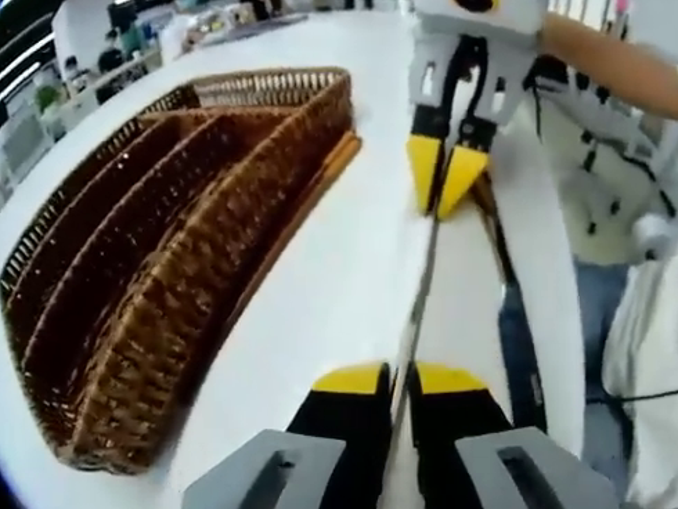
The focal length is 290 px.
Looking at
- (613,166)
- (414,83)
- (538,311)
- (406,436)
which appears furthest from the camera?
(613,166)

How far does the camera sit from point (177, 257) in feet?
0.380

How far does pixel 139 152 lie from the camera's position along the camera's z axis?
22.0cm

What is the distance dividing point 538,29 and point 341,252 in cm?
18.5

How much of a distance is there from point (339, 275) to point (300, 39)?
2.558 feet

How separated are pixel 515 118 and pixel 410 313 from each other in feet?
0.919

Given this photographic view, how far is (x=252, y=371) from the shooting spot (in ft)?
0.433

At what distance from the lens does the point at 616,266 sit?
0.308 metres

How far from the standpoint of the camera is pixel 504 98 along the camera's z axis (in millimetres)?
140

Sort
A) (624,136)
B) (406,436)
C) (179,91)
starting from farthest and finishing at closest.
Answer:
(624,136)
(179,91)
(406,436)

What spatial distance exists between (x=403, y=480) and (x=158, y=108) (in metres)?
0.425

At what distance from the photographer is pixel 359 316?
0.478ft

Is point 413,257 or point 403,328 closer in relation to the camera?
point 403,328

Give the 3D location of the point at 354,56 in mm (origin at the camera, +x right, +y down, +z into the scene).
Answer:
(16, -366, 455)

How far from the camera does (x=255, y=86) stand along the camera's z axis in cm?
28.8

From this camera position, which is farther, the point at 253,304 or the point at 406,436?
the point at 253,304

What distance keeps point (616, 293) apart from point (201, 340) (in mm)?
484

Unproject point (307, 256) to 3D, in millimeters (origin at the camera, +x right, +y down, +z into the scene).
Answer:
(-18, 1, 172)

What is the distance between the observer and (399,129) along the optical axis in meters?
0.256

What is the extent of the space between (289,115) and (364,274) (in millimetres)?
126

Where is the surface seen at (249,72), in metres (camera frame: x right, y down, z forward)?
(-0.110, -0.202, 0.277)

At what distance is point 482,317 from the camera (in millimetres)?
135
